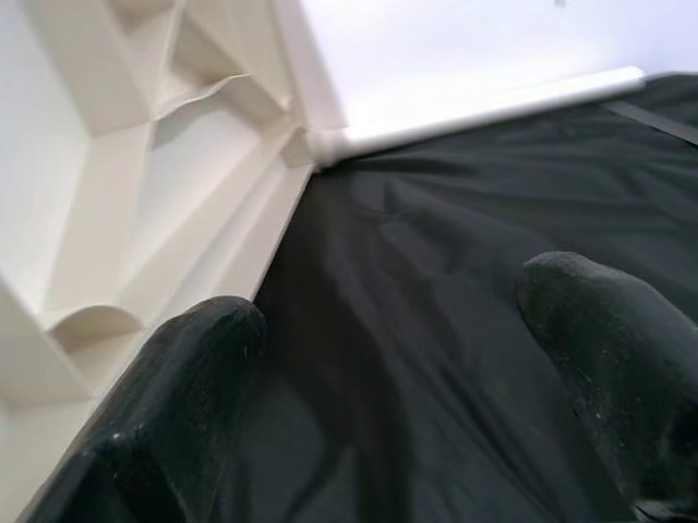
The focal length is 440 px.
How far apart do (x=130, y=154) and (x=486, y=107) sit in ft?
1.345

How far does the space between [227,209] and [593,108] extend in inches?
17.51

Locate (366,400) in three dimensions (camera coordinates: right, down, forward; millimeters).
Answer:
(9, 70, 215)

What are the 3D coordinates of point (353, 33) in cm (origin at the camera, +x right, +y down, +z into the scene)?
(0.7, -25.1, 49.3)

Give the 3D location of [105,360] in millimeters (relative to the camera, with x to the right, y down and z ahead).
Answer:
(-98, 42, 178)

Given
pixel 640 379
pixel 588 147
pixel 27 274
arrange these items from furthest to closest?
1. pixel 588 147
2. pixel 27 274
3. pixel 640 379

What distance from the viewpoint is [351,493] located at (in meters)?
0.171

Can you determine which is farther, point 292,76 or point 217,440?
point 292,76

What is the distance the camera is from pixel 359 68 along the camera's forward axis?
503 millimetres

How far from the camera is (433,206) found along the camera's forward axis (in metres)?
0.412

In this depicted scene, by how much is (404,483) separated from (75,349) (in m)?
0.142

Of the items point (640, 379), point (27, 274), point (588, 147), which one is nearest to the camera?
point (640, 379)

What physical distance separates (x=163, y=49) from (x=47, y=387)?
183 millimetres

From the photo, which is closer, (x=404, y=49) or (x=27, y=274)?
(x=27, y=274)

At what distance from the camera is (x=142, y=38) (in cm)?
24.9

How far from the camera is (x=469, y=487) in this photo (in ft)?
0.539

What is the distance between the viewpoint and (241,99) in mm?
409

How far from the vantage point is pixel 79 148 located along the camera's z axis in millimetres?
222

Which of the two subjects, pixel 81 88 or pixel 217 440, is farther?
pixel 81 88

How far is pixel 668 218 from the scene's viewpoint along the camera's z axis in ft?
1.084

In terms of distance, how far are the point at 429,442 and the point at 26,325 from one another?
156 mm

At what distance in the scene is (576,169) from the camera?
411mm

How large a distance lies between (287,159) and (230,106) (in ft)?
0.451
